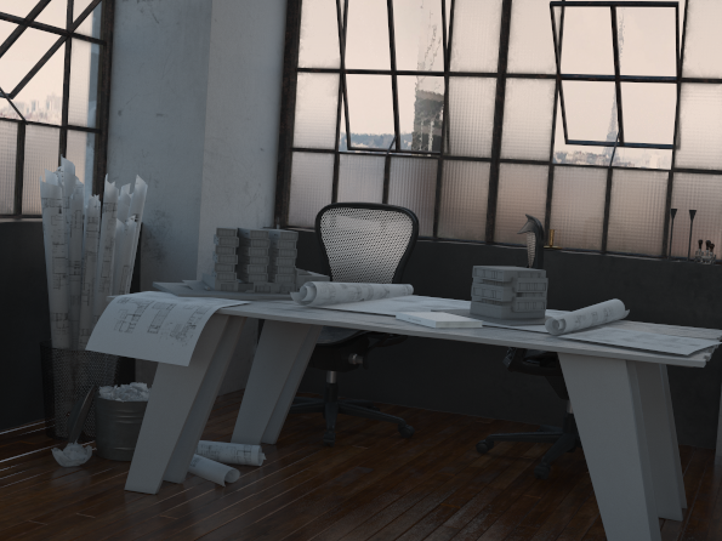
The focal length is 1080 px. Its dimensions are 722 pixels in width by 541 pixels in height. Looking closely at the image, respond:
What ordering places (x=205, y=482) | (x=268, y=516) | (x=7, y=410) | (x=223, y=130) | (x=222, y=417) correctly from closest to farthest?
1. (x=268, y=516)
2. (x=205, y=482)
3. (x=7, y=410)
4. (x=222, y=417)
5. (x=223, y=130)

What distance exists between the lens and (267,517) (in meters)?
3.67

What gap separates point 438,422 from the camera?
541 centimetres

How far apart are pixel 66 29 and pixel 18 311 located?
1.44 meters

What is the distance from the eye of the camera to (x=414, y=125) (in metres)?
5.99

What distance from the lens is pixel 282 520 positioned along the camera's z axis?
3.64 meters

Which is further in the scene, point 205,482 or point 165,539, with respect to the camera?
point 205,482

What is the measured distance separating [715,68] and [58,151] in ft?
10.7

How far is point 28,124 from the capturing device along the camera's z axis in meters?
5.03

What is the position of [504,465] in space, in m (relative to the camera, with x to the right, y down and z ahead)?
(0.62, 0.84, 4.60)

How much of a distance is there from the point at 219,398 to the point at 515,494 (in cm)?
205

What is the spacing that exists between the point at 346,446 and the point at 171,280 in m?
1.37

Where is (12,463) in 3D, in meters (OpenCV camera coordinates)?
(-1.33, 0.74, 4.16)

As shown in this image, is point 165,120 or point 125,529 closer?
point 125,529

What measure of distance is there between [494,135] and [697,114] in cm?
104

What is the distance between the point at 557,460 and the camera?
4749 mm

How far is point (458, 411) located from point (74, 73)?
260 cm

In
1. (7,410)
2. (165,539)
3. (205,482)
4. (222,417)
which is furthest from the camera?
(222,417)

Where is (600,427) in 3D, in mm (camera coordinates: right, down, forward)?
(731, 480, 3264)

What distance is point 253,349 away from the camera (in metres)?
6.09

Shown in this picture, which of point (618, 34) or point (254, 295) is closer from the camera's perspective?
point (254, 295)

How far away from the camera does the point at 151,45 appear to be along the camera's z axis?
5.49 m

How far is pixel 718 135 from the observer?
17.3ft
